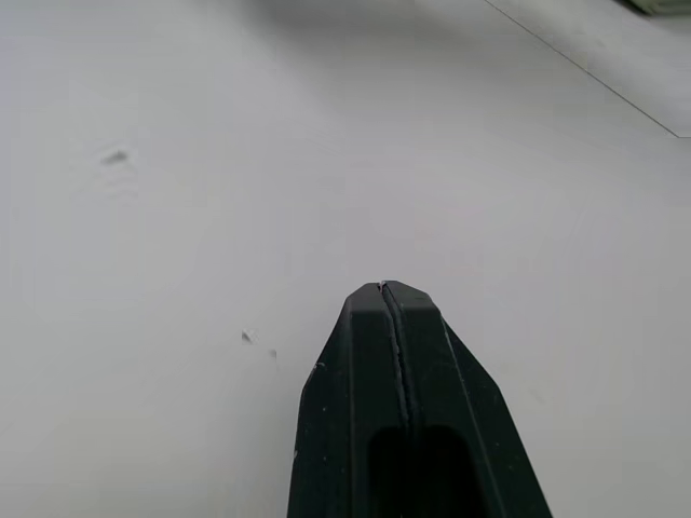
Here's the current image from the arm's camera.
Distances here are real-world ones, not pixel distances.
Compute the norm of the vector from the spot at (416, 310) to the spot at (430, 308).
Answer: About 0.003 metres
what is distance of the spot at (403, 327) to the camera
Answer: About 0.068 metres
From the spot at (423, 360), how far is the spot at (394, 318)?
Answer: About 0.010 metres
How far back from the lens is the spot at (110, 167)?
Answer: About 0.161 metres
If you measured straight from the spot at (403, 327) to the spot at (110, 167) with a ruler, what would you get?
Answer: About 0.142 metres
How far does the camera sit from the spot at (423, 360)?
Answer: About 0.063 metres
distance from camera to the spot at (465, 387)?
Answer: About 0.063 metres
